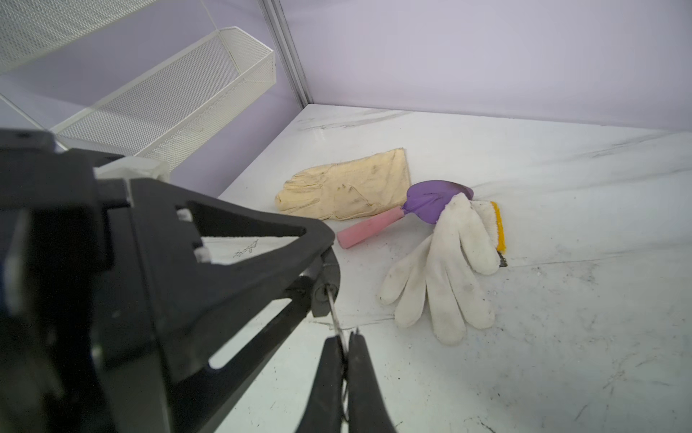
(1) If the picture loses rows of pixels from its bottom, does the tan glove at pixel (356, 188) outlast the white glove at pixel (433, 269)?
A) yes
B) no
Solution: A) yes
(2) Would a depth camera at this viewpoint give the tan glove at pixel (356, 188) a greater depth reading than the white glove at pixel (433, 269)?
A) no
B) yes
Solution: B) yes
(3) If fog creeps into the image from the bottom edge, which of the white glove at pixel (433, 269) or the tan glove at pixel (356, 188) is swallowed first?
A) the white glove
B) the tan glove
Solution: A) the white glove
